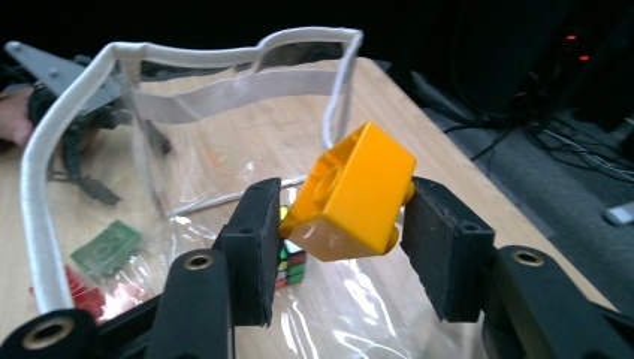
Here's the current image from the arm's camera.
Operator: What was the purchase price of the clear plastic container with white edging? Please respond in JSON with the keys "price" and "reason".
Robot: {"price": null, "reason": "The price cannot be determined from the photo."}
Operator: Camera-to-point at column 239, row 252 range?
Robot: 69 millimetres
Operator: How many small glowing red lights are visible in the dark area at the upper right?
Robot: There are two small glowing red lights visible.
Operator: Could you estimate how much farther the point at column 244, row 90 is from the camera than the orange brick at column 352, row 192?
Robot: 192 millimetres
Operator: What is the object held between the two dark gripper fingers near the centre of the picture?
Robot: An orange toy brick
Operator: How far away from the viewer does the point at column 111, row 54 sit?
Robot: 183 millimetres
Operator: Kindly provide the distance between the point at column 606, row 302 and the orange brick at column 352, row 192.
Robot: 432 millimetres
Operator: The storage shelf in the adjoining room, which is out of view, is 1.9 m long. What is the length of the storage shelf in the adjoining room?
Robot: The storage shelf in the adjoining room is 1.9 m long.
